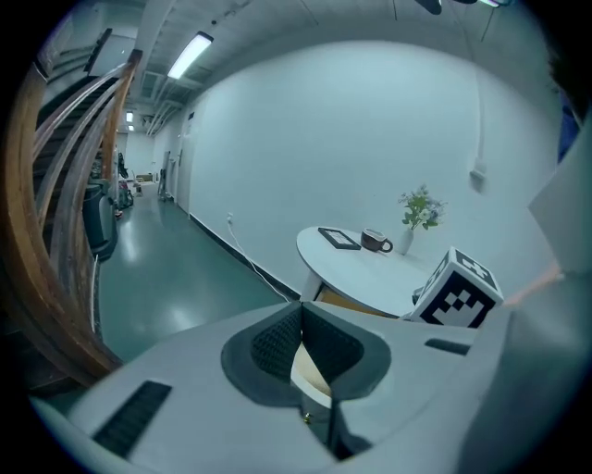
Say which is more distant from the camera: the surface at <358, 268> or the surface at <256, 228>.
the surface at <256, 228>
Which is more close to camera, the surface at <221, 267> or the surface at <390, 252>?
the surface at <390, 252>
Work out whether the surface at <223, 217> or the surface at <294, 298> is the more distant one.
the surface at <223, 217>
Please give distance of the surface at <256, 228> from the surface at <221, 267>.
543 mm
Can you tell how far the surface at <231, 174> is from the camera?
1250 mm
